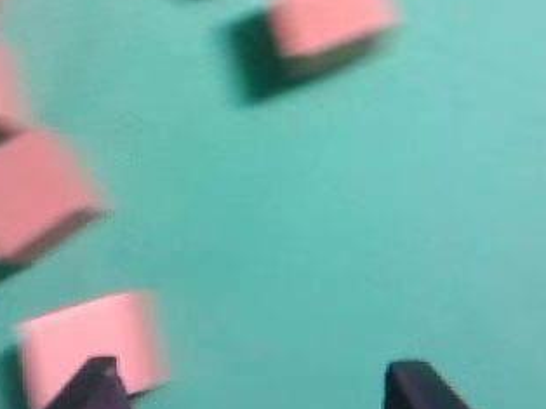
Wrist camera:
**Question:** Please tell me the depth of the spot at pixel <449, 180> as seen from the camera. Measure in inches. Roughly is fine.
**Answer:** The camera is 11 in from the spot at pixel <449, 180>.

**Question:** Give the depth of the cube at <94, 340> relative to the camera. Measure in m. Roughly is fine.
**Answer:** I'd say 0.25 m.

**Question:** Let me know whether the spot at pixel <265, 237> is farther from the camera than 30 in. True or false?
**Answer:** false

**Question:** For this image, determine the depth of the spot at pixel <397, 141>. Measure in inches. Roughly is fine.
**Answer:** 11 in.

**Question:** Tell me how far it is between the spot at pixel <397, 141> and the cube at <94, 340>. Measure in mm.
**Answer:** The distance is about 113 mm.

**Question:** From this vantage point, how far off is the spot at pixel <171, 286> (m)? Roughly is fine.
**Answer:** Estimated at 0.28 m.

